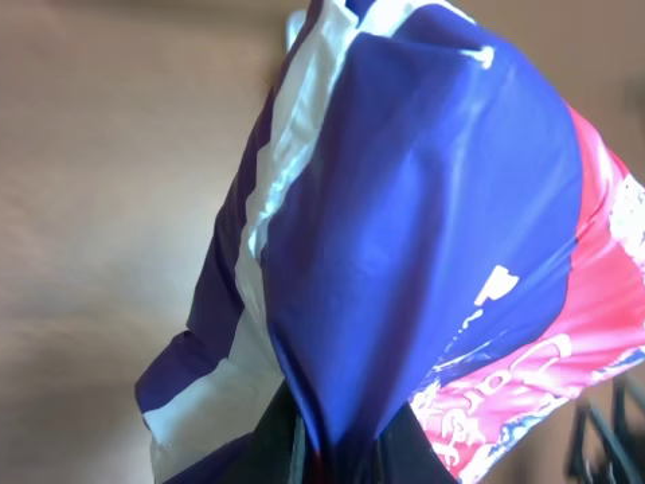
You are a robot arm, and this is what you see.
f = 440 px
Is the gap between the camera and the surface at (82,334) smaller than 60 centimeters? yep
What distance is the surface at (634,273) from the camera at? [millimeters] approx. 96 millimeters
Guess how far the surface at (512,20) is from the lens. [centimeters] approx. 66.3 centimeters
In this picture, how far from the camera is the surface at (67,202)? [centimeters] approx. 46.1 centimeters
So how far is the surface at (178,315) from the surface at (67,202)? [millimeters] approx. 166 millimeters
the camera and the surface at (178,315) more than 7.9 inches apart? yep
